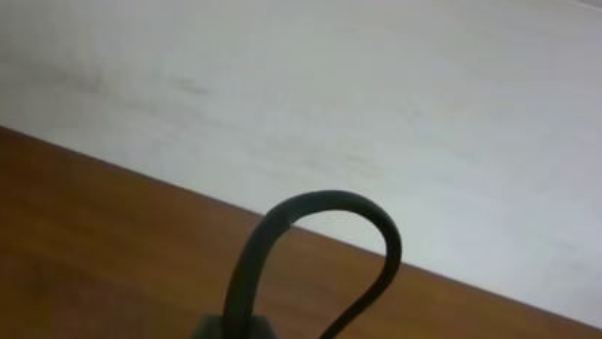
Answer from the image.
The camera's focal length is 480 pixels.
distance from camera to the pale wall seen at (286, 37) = 16.7 inches.
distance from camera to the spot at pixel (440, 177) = 20.0 inches.
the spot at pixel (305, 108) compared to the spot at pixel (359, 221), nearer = The spot at pixel (305, 108).
